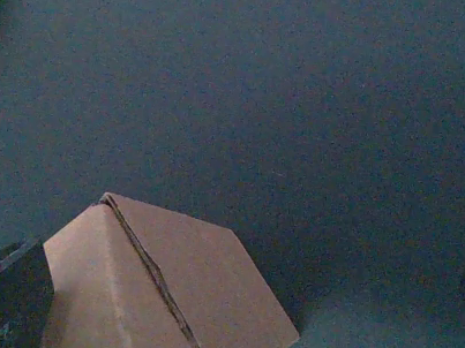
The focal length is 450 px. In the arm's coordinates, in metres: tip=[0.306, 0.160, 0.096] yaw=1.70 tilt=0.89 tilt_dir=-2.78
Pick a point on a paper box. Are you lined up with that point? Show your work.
Paper box: at (164, 301)
Going straight down, the gripper lands at: (320, 284)
Gap right in the picture ≈ -0.022 m
Gap up in the picture ≈ -0.006 m
Picture right, in the arm's axes = (cos(yaw), sin(yaw)) = (cos(1.70), sin(1.70)) = (-0.129, 0.992)
Picture up, in the arm's axes = (-sin(yaw), cos(yaw)) = (-0.992, -0.129)
Move = gap right × picture right + gap up × picture up = -0.022 × (-0.129, 0.992) + (-0.006) × (-0.992, -0.129) = (0.009, -0.021) m
Goal = tip + move = (0.306, 0.160) + (0.009, -0.021) = (0.315, 0.139) m
Length of the move = √(0.009² + (-0.021)²) = 0.023 m
Lined up (within 0.02 m)? 0.023 ≥ 0.02, so no
